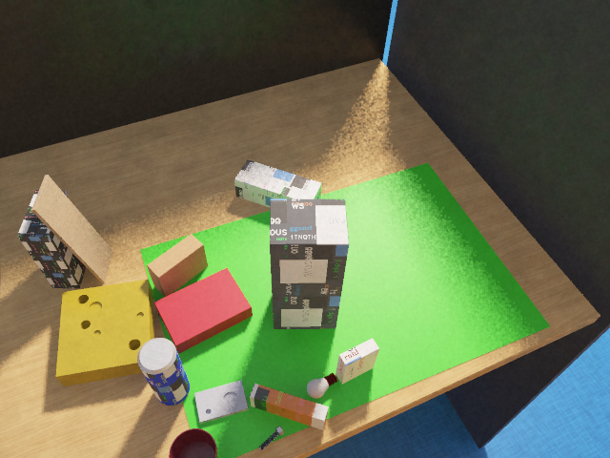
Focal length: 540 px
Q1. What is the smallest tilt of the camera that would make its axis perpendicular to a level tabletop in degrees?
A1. 37°

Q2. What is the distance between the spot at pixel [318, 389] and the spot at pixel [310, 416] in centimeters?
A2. 5 cm

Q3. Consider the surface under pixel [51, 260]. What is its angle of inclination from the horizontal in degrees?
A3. 90°

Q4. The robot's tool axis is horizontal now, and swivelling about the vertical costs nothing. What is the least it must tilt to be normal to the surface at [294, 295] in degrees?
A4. 0°

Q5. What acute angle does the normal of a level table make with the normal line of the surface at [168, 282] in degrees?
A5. 90°

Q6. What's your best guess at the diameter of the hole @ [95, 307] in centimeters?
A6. 2 cm

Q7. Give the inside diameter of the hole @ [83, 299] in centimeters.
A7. 2 cm

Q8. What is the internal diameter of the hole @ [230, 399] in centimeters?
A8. 2 cm

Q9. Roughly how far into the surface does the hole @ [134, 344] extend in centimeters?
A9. 2 cm

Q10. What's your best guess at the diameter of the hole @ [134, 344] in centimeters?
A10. 2 cm

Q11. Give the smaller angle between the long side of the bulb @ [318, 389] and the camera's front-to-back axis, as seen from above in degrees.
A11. 56°

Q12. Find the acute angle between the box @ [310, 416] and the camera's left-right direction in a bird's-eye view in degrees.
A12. 18°

